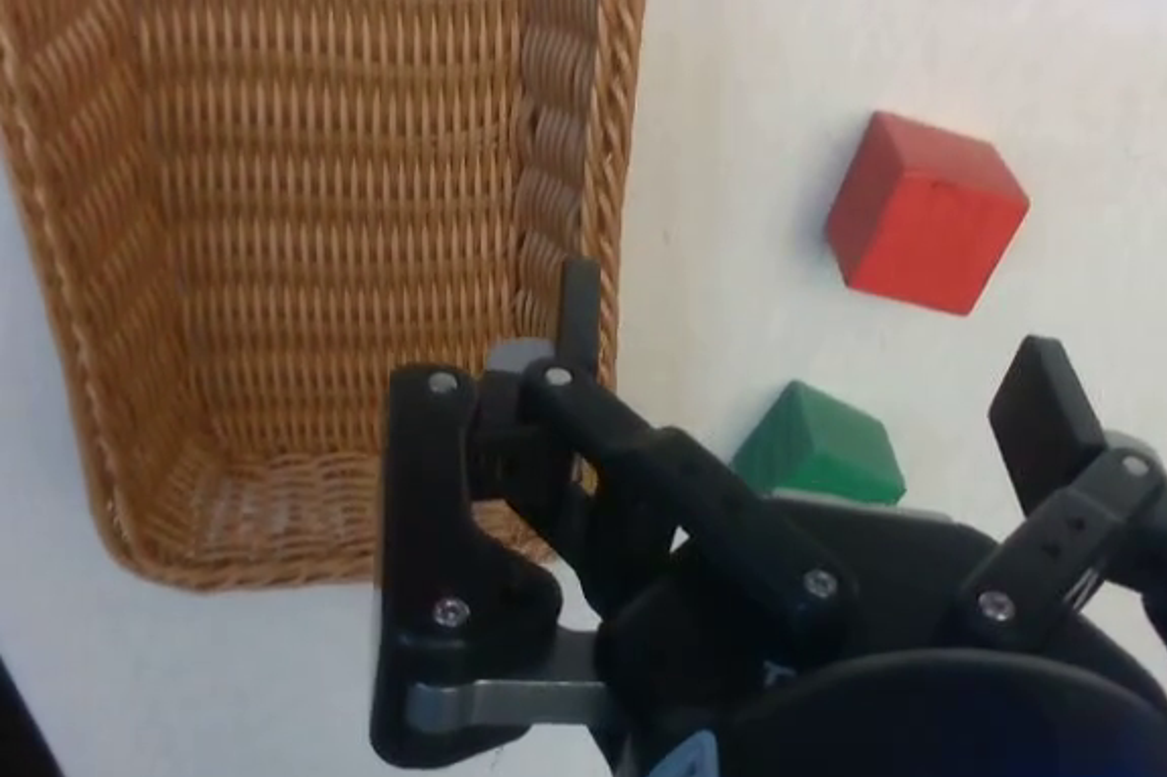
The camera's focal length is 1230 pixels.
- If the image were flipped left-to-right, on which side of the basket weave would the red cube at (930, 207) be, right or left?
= left
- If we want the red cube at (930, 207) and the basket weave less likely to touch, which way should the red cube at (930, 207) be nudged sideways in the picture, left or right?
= right
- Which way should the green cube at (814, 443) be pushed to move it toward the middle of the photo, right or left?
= left
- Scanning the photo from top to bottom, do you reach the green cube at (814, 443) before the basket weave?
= no
